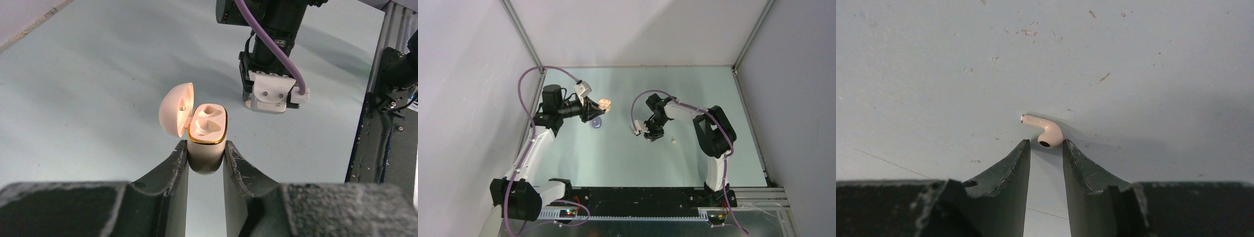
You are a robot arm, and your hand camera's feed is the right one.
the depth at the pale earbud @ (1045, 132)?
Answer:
14.5 cm.
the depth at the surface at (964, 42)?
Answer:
12.8 cm.
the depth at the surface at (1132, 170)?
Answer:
15.8 cm.
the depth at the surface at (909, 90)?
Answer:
14.1 cm.
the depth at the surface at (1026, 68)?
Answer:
13.3 cm.
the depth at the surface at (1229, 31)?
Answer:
12.1 cm.
